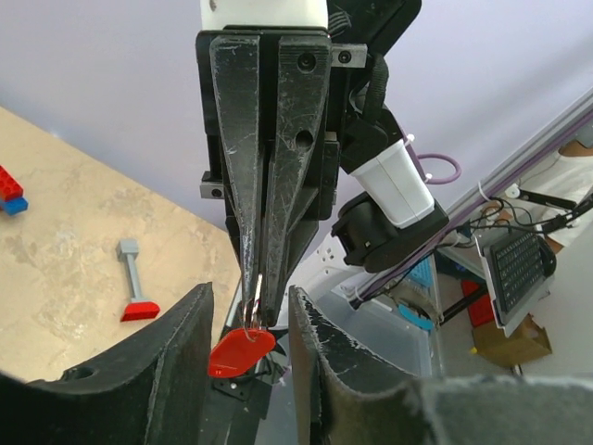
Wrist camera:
Does point (490,111) or point (322,342) sit farther from the camera? Answer in JSON.
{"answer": "point (490,111)"}
How far is point (91,92) from me, looking through this camera? [cm] Answer in JSON.
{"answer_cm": 80.9}
Which sits closer to the camera, point (475,177) or point (228,38), in this frame? Answer in JSON.
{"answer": "point (228,38)"}
Can you tell how far point (346,135) is from the camera? [cm] Answer in JSON.
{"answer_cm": 30.6}
Distance between point (475,177) and point (228,38) please
[cm] Answer in JSON.
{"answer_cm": 73.5}
